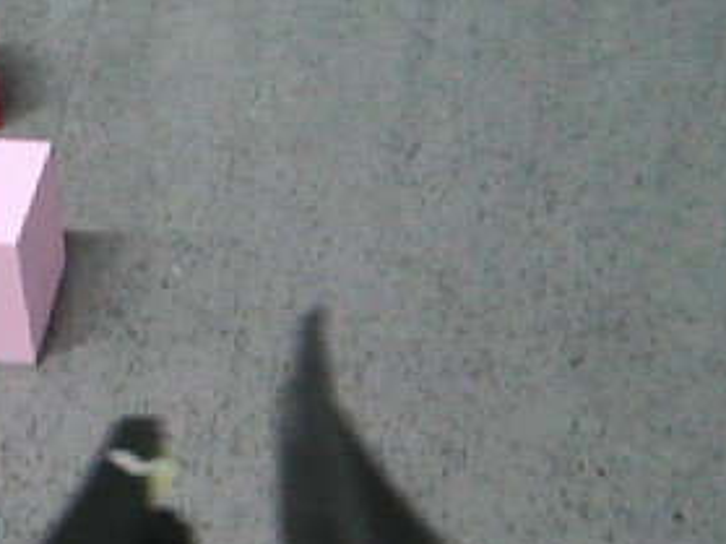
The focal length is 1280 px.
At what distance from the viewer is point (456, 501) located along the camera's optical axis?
44.1 cm

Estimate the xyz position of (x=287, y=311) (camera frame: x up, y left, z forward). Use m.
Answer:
(-0.015, 0.030, 0.505)

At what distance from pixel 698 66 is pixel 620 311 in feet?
0.634

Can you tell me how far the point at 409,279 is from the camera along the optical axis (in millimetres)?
522

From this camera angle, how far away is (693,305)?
1.714 feet

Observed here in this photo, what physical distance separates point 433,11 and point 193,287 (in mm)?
251

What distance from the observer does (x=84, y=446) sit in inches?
17.62

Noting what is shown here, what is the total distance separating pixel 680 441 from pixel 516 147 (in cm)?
17.5

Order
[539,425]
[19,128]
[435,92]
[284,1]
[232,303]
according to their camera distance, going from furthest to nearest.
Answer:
[284,1], [435,92], [19,128], [232,303], [539,425]

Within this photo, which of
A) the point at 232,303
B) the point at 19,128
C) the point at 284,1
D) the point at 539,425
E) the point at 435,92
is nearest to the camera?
the point at 539,425

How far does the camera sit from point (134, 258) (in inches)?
20.52

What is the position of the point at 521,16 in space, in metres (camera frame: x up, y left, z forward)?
(0.135, -0.084, 0.686)

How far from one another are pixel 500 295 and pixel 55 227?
17.7 centimetres

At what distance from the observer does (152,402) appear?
0.464m

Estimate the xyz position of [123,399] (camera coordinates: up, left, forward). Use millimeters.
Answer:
(-46, 87, 464)

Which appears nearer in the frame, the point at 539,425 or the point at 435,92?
the point at 539,425

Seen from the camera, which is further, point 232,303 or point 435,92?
point 435,92

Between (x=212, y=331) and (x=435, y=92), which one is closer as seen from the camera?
(x=212, y=331)

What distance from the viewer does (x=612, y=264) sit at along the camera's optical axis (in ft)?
1.766

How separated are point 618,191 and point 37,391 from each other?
26.6 cm

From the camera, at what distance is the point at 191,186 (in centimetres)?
56.0

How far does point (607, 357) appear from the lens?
0.497 meters

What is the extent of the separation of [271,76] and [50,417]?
24.0cm
